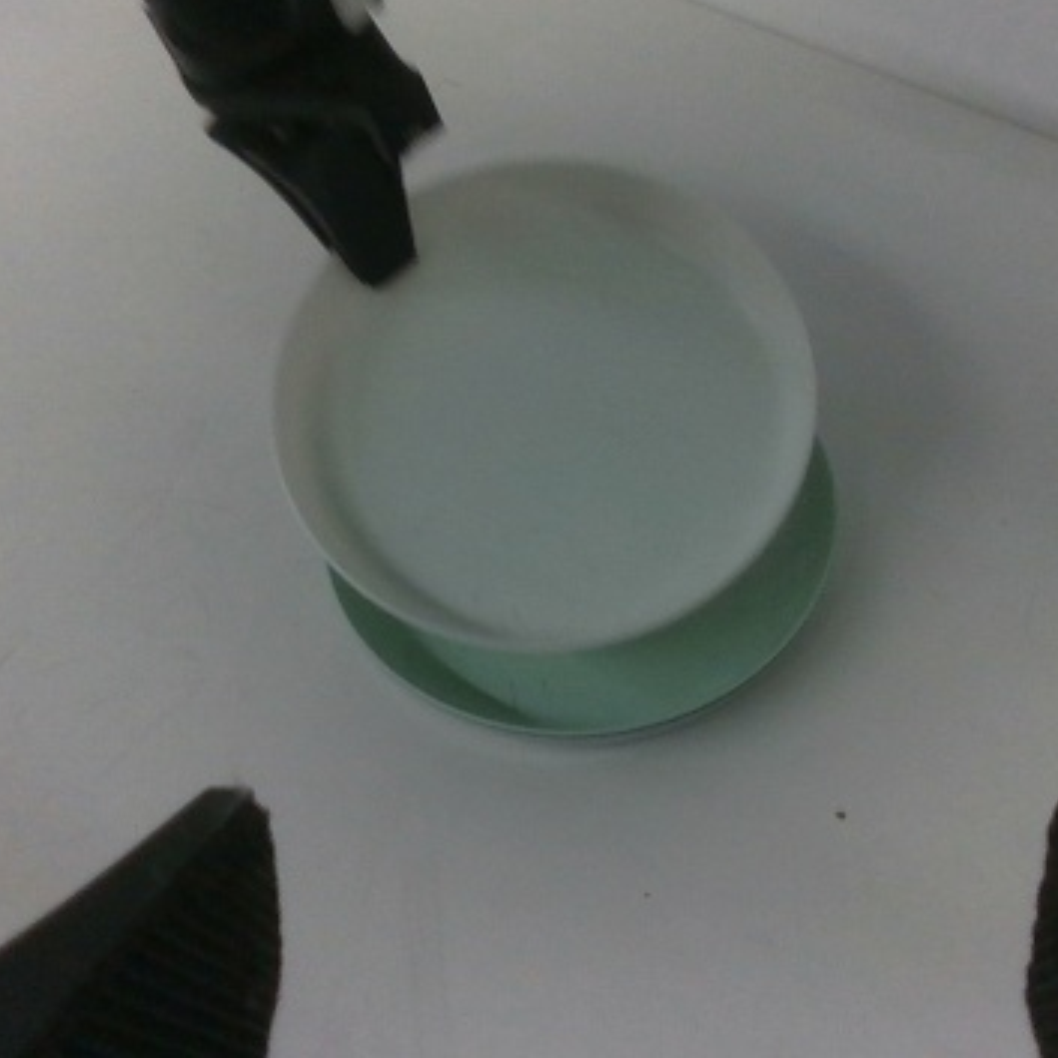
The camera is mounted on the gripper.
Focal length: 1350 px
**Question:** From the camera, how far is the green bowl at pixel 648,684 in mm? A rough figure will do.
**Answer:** 464 mm

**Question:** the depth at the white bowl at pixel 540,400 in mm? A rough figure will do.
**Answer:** 485 mm

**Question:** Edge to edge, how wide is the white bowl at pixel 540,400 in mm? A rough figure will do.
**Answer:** 187 mm

